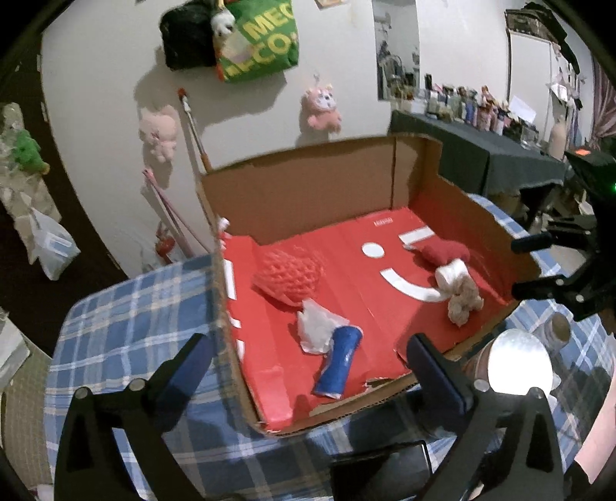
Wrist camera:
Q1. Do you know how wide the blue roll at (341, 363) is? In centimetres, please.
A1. 2.5 cm

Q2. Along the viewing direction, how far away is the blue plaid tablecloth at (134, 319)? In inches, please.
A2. 10.8 in

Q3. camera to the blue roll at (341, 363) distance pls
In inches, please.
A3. 8.1 in

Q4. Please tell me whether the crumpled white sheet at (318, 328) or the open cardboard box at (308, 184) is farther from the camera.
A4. The open cardboard box

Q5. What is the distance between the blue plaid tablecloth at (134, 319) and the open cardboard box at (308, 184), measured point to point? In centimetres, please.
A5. 32.3 cm

